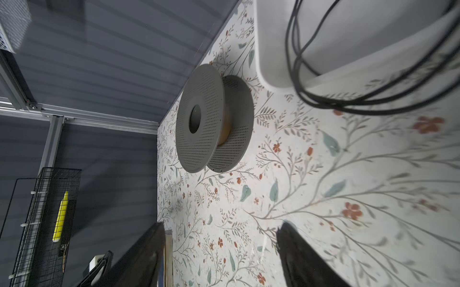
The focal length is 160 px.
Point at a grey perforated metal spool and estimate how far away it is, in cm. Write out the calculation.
Pixel: (229, 152)
Endpoints: (225, 171), (241, 79)
Span in the image = √((241 − 225)² + (171 − 79)²) = 93 px
True span ≈ 17.4 cm
Distance from the camera = focal length × true span ÷ span in the image = 160 × 17.4 ÷ 93 = 29.9 cm
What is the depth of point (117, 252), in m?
0.612
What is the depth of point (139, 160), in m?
0.764
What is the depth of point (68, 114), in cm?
64.2
